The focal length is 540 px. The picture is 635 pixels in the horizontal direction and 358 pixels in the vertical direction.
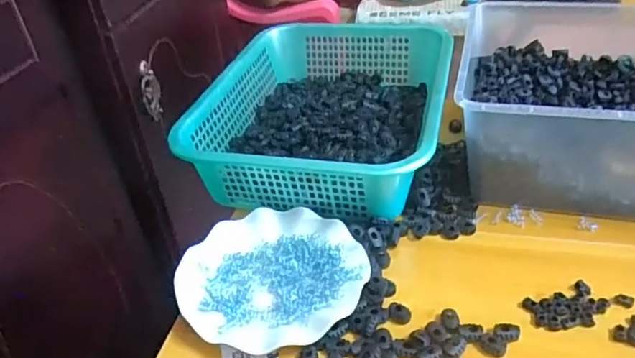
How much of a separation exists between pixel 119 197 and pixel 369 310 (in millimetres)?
462

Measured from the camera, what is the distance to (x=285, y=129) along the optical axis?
0.717 m

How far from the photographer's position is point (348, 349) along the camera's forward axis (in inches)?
18.66

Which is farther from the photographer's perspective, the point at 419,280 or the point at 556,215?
the point at 556,215

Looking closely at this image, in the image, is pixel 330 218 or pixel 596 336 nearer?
pixel 596 336

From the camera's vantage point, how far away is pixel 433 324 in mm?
488

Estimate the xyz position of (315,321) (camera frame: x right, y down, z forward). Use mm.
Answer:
(-2, 130, 492)

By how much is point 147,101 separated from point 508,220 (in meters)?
0.515

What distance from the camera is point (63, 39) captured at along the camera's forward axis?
0.660 meters

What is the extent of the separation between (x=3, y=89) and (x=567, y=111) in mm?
583

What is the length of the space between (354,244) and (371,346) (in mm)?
111

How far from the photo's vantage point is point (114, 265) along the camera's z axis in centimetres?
80.2

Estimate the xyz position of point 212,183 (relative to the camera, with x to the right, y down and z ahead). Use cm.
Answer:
(-12.2, 0.5, 62.7)

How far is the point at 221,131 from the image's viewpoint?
708mm

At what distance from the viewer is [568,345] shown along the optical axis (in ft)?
1.522

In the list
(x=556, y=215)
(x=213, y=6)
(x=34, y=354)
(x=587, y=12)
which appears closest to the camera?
(x=556, y=215)

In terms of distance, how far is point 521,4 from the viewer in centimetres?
112.4

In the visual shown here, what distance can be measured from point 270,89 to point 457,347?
51.3 cm

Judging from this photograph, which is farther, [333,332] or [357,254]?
[357,254]

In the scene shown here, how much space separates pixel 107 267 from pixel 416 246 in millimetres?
468

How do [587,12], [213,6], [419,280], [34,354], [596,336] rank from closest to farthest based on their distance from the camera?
[596,336], [419,280], [34,354], [213,6], [587,12]

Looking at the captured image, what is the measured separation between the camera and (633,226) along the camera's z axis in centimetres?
56.5

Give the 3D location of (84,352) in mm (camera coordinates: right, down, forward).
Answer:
(-327, 243, 756)
